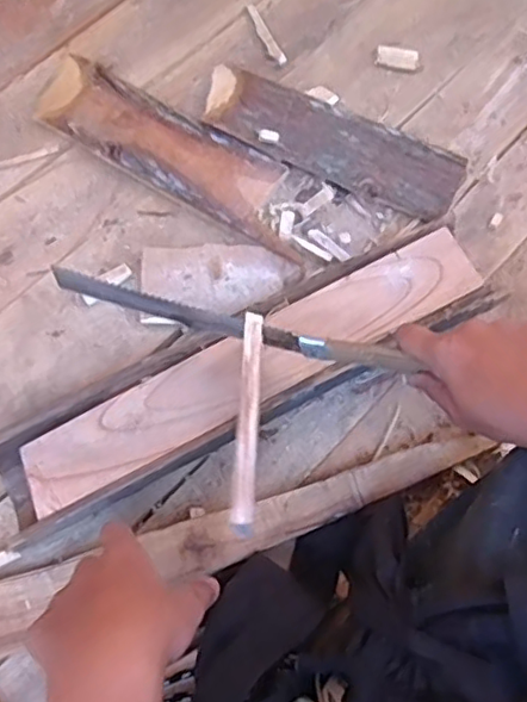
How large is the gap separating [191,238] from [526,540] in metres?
0.397

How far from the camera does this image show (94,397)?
1.801 ft

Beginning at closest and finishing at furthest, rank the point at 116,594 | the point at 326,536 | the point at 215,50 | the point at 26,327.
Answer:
1. the point at 116,594
2. the point at 326,536
3. the point at 26,327
4. the point at 215,50

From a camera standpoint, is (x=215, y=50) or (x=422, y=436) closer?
(x=422, y=436)

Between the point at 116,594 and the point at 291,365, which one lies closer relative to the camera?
the point at 116,594

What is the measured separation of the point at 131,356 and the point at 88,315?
0.058 metres

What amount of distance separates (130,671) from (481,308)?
389 mm

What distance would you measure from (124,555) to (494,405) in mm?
234

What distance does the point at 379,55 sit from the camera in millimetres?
730

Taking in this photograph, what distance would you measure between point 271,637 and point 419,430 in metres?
0.222

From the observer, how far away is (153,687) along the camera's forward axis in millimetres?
319

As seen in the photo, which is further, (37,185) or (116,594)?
(37,185)

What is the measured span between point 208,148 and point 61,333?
0.218 m

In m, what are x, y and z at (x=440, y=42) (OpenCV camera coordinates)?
(0.183, -0.316, 0.737)

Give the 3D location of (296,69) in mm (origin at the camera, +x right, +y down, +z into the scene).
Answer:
(34, -283, 724)

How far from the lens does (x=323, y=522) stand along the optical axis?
534 millimetres

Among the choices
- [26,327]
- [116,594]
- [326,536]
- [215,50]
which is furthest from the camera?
[215,50]

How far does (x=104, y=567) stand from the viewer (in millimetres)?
388

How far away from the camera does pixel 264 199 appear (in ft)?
2.101

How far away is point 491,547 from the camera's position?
0.401 meters

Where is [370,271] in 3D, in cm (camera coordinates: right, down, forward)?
(8.6, -6.3, 56.9)

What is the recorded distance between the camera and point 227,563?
51.4cm

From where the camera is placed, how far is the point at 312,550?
529 mm
